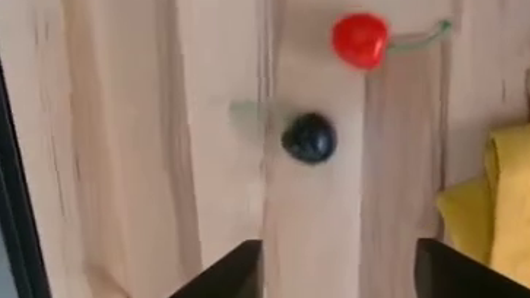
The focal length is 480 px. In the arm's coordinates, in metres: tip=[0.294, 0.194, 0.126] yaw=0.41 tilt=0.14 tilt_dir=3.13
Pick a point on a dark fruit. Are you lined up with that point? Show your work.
Dark fruit: at (310, 140)
Going straight down, the gripper lands at: (356, 135)
Gap right in the picture ≈ -0.022 m
Gap up in the picture ≈ 0.001 m
Picture right, in the arm's axes = (cos(yaw), sin(yaw)) = (cos(0.41), sin(0.41)) = (0.917, 0.399)
Picture up, in the arm's axes = (-sin(yaw), cos(yaw)) = (-0.399, 0.917)
Move = gap right × picture right + gap up × picture up = -0.022 × (0.917, 0.399) + 0.001 × (-0.399, 0.917) = (-0.021, -0.008) m
Goal = tip + move = (0.294, 0.194) + (-0.021, -0.008) = (0.273, 0.186) m
Distance to move = √((-0.021)² + (-0.008)²) = 0.022 m
Lined up (within 0.02 m)? 0.022 ≥ 0.02, so no
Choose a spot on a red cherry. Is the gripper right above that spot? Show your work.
Red cherry: at (358, 38)
Going straight down, the gripper lands at: (356, 135)
Gap right in the picture ≈ -0.001 m
Gap up in the picture ≈ 0.046 m
Picture right, in the arm's axes = (cos(yaw), sin(yaw)) = (cos(0.41), sin(0.41)) = (0.917, 0.399)
Picture up, in the arm's axes = (-sin(yaw), cos(yaw)) = (-0.399, 0.917)
Move = gap right × picture right + gap up × picture up = -0.001 × (0.917, 0.399) + 0.046 × (-0.399, 0.917) = (-0.019, 0.042) m
Goal = tip + move = (0.294, 0.194) + (-0.019, 0.042) = (0.275, 0.236) m
Distance to move = √((-0.019)² + 0.042²) = 0.046 m
Lined up (within 0.02 m)? 0.046 ≥ 0.02, so no
